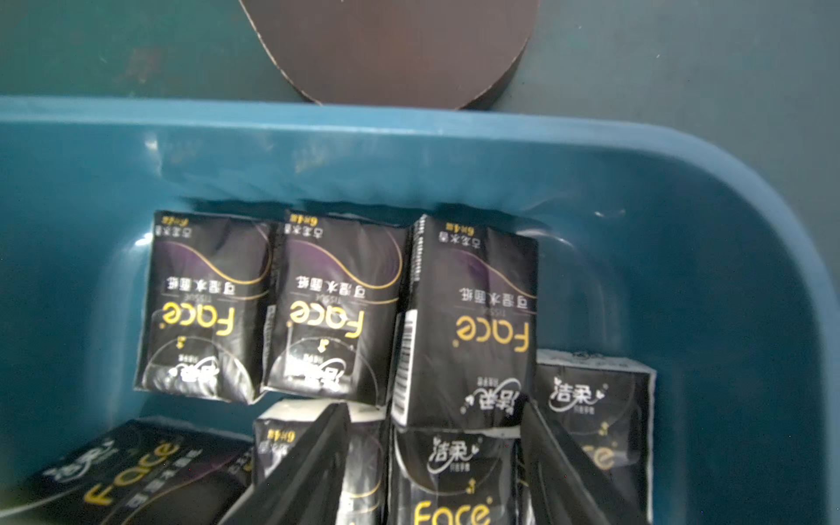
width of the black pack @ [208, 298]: 0.041 m.
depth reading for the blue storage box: 0.101 m.
